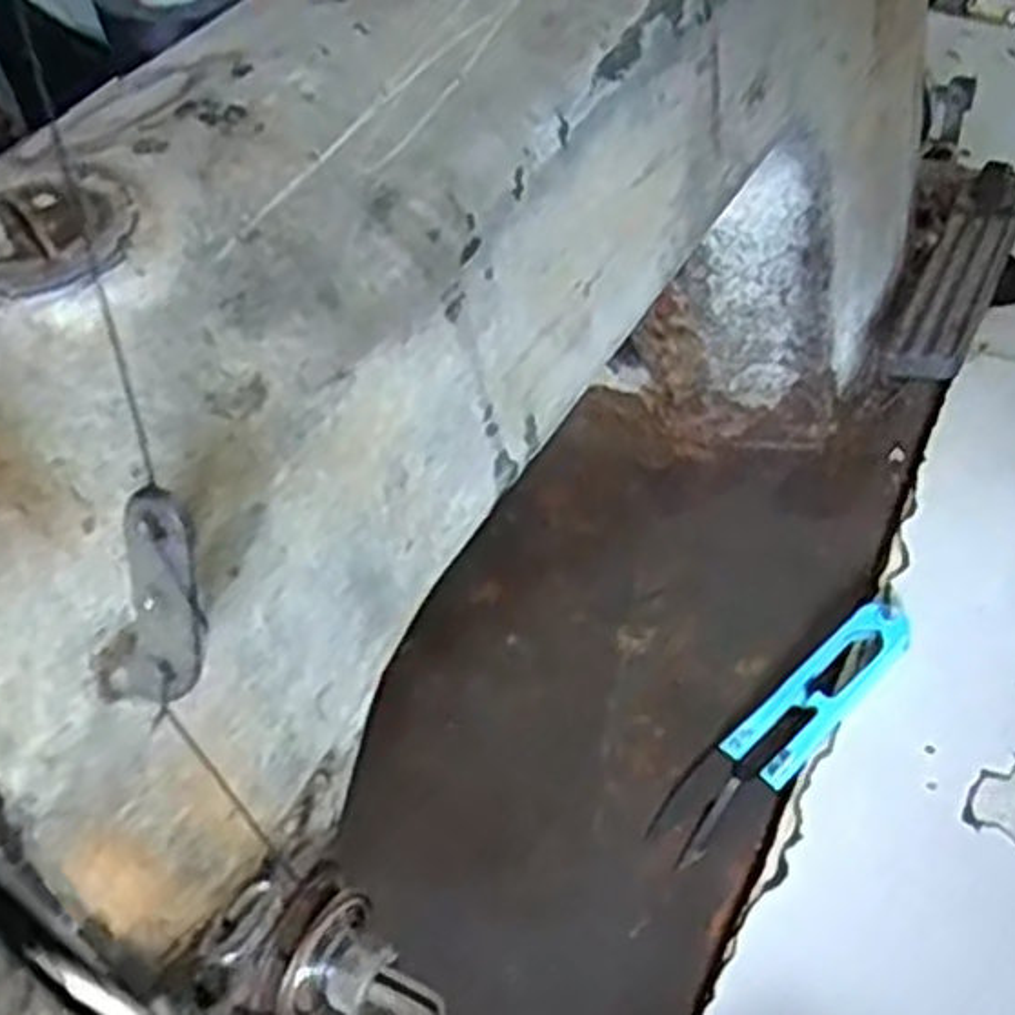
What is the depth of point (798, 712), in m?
0.362
